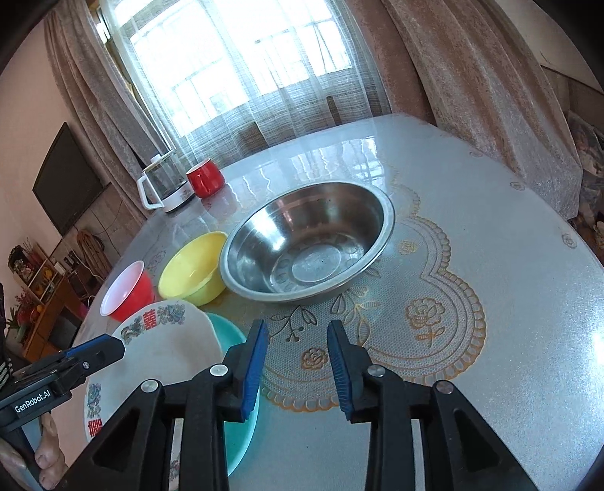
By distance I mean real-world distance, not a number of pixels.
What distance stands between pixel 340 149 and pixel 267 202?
317mm

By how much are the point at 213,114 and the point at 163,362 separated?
1.09 metres

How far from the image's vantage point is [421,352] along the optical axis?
5.66 inches

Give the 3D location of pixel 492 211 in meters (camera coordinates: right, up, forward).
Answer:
(0.233, 0.047, 0.214)

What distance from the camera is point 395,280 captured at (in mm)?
203

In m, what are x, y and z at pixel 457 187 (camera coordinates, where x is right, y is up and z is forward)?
(0.218, 0.086, 0.269)

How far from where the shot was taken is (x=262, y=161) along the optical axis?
2.144 feet

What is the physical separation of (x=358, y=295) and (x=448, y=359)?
10.0cm

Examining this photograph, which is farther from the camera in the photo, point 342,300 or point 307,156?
point 307,156

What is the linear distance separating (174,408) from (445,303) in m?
0.20

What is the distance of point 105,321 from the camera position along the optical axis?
1.115 ft

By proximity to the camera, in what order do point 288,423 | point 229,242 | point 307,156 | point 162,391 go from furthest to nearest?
point 307,156 → point 229,242 → point 288,423 → point 162,391

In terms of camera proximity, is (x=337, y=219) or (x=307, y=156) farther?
(x=307, y=156)

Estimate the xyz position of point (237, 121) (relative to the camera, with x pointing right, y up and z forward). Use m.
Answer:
(-0.295, 0.581, 0.953)

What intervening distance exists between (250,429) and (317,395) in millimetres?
57

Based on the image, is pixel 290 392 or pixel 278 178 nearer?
pixel 290 392

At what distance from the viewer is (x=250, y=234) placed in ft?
0.88

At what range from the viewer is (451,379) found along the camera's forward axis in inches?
4.66

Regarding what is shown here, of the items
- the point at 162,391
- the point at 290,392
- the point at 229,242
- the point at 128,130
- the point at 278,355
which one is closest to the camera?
the point at 162,391

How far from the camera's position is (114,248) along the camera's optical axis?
4.665 ft

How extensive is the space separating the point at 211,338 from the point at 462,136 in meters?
0.88

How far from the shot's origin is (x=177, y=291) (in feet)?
0.91

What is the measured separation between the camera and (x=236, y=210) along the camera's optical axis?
448mm
